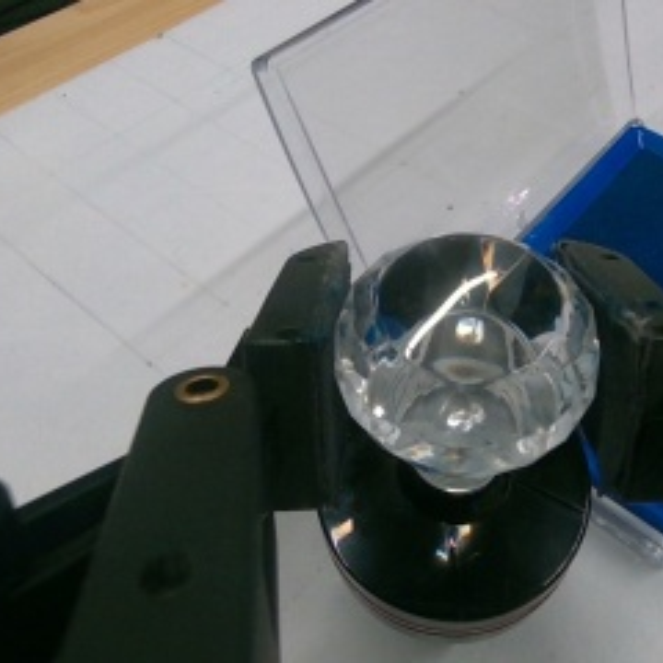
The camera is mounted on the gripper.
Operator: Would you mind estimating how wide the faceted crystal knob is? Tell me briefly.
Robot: Looks like 1.6 inches.
